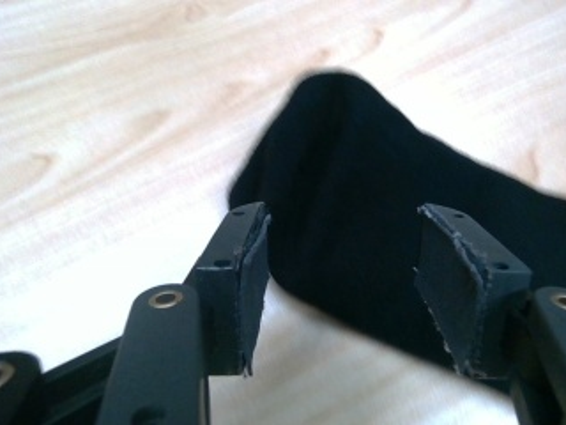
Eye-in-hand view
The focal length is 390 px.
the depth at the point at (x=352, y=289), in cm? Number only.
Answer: 12.9
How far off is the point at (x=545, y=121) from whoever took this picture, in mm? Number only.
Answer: 170
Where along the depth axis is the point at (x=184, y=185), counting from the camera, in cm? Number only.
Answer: 15.6
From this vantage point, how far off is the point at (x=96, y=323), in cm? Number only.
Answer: 13.1
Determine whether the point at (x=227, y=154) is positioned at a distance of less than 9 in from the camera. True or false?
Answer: True
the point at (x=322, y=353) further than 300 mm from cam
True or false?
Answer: False
